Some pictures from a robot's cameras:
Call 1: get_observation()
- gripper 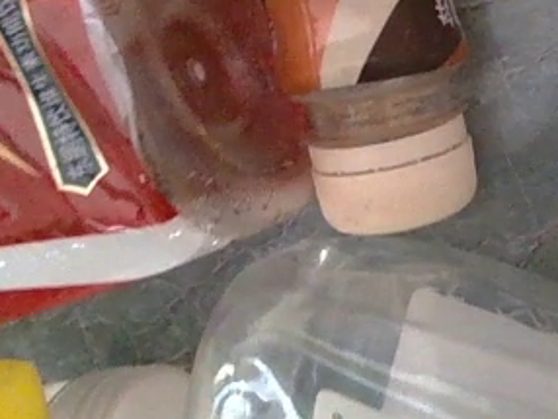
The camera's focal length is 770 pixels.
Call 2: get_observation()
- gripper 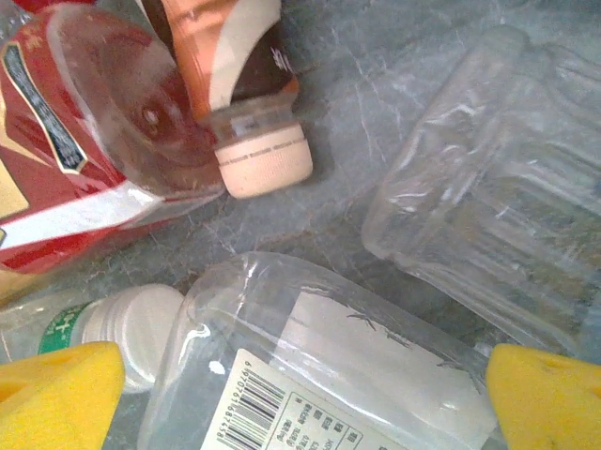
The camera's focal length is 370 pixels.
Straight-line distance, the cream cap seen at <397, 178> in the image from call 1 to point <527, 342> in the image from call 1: 0.04 metres.
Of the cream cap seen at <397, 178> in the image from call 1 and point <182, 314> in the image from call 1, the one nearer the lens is the cream cap seen at <397, 178> in the image from call 1.
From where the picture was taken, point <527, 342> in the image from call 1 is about 0.12 metres away.
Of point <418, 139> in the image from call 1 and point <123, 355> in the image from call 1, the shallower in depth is point <418, 139> in the image from call 1.
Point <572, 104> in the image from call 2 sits 0.11 metres from the camera.
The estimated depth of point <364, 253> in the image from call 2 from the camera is 0.14 metres.
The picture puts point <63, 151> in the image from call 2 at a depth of 0.10 metres.
